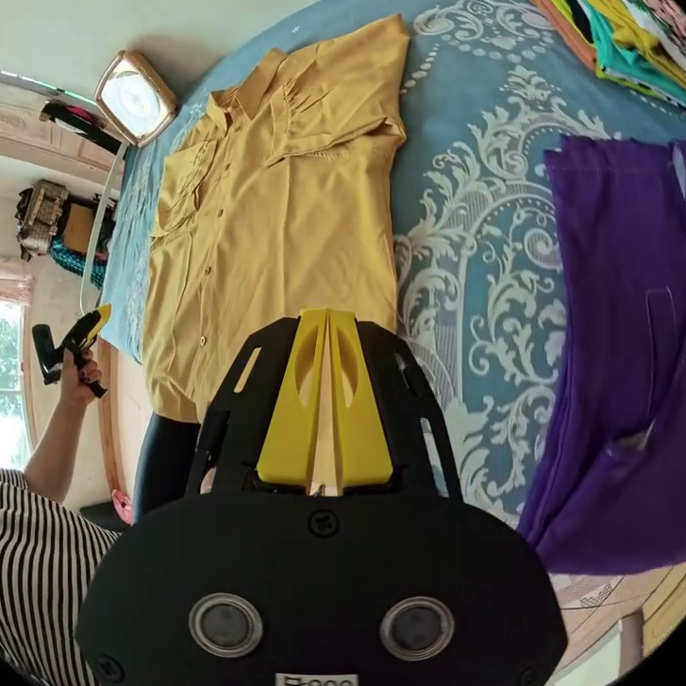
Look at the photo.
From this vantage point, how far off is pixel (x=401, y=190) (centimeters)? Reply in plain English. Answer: In camera coordinates, pixel (x=401, y=190) has a depth of 24.8 centimetres.
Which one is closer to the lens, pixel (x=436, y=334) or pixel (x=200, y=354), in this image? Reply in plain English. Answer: Measured from the camera, the closer of pixel (x=436, y=334) and pixel (x=200, y=354) is pixel (x=436, y=334).
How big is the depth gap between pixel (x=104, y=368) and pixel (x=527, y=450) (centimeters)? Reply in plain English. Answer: Along the depth axis, pixel (x=104, y=368) lies beyond pixel (x=527, y=450) by 207.5 centimetres.
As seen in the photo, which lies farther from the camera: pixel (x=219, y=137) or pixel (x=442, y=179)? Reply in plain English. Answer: Comparing pixel (x=442, y=179) and pixel (x=219, y=137), the more distant object is pixel (x=219, y=137).
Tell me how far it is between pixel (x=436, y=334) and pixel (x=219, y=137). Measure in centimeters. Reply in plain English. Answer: Going straight from pixel (x=436, y=334) to pixel (x=219, y=137) covers 59.9 centimetres.
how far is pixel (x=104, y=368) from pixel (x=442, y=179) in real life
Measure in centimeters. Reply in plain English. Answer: The 3D distance between pixel (x=442, y=179) and pixel (x=104, y=368) comes to 350.4 centimetres.
